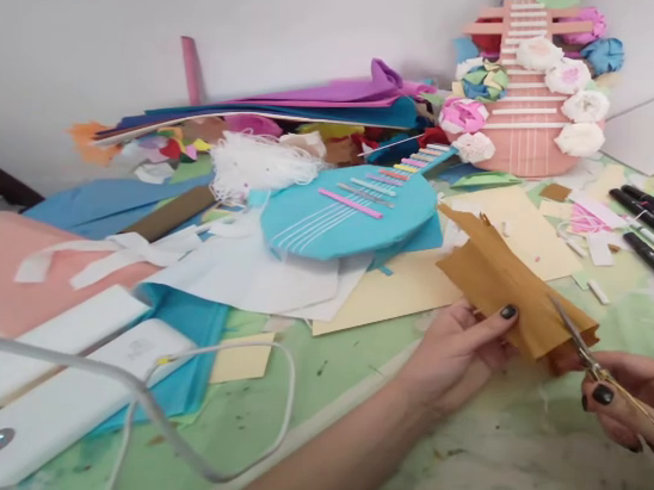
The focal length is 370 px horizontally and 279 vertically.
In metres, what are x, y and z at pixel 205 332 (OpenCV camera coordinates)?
(-0.110, 0.114, 0.481)

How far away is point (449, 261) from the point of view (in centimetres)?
31.8

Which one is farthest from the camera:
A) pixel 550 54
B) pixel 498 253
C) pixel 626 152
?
pixel 626 152

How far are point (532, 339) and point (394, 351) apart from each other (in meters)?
0.170

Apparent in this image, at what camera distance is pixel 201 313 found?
501 millimetres

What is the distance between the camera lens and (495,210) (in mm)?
472

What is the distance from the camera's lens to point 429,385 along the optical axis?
27.9 centimetres

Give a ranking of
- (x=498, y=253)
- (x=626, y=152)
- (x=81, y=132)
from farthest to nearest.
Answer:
1. (x=81, y=132)
2. (x=626, y=152)
3. (x=498, y=253)

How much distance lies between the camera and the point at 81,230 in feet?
2.366

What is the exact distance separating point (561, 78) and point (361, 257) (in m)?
0.429

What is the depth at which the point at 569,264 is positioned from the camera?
1.231 ft

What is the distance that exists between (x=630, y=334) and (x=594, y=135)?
0.352 meters

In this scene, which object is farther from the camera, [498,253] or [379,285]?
[379,285]

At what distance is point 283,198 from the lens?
57.2 centimetres

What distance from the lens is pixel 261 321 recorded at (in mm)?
475

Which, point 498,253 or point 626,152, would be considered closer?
point 498,253

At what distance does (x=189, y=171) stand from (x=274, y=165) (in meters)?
0.242

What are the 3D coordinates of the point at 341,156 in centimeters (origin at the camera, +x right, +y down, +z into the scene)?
(1.8, -18.2, 60.9)

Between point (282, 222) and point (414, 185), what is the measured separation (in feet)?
0.576

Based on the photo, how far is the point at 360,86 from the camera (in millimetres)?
607

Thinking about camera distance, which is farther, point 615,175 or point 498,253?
point 615,175

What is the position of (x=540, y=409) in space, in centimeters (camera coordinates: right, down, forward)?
(17.3, 18.8, 30.0)

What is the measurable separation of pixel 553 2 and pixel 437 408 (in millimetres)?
679
